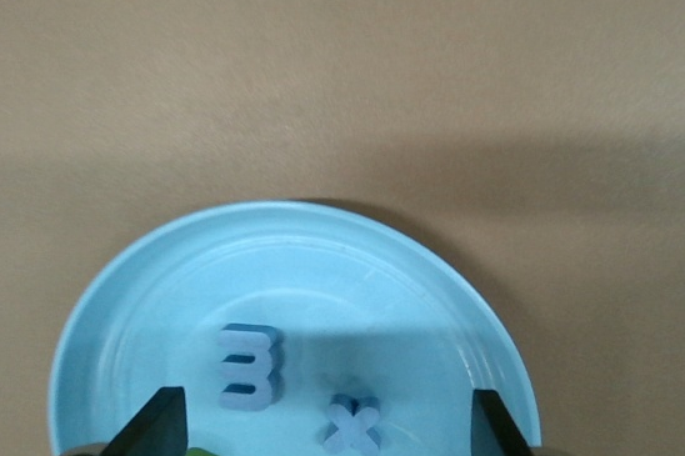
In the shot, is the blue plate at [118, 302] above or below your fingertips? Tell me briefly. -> In the shot, the blue plate at [118, 302] is above the fingertips.
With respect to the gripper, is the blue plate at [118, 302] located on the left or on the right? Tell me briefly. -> Confirmed: left.
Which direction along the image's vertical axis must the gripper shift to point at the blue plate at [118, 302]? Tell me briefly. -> Needs to go up.
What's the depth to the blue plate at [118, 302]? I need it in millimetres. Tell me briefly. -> Depth: 200 mm.
